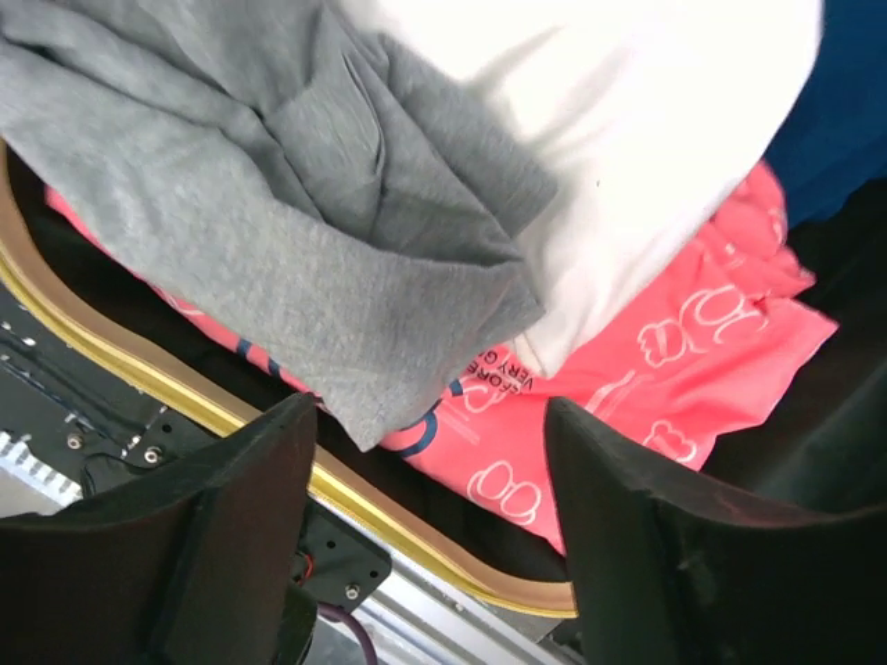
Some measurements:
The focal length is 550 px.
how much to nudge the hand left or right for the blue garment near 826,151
0.185 meters right

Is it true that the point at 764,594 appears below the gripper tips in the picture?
yes

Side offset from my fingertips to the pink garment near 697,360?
0.138 meters right

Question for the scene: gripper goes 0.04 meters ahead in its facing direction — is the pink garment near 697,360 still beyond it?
yes

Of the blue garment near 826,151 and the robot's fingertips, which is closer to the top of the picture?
the blue garment near 826,151

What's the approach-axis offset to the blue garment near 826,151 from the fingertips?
0.147 meters

